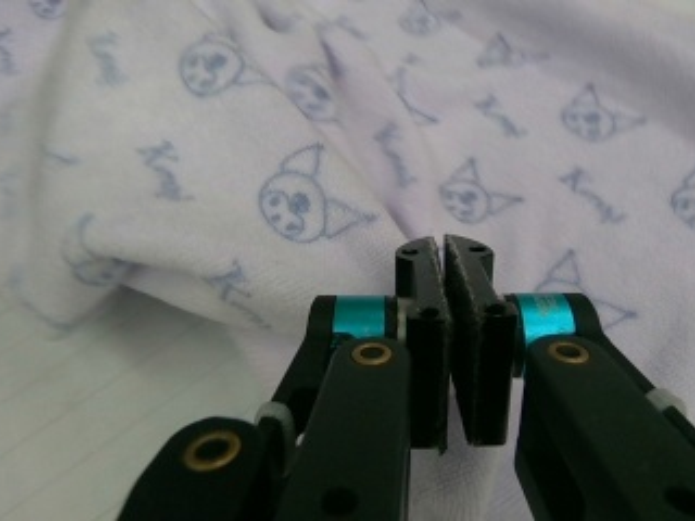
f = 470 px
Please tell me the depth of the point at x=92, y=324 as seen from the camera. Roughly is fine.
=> Around 0.18 m.
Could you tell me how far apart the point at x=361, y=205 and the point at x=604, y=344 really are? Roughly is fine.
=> Around 0.08 m.
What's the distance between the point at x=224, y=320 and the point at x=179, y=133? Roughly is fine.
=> Around 0.06 m.
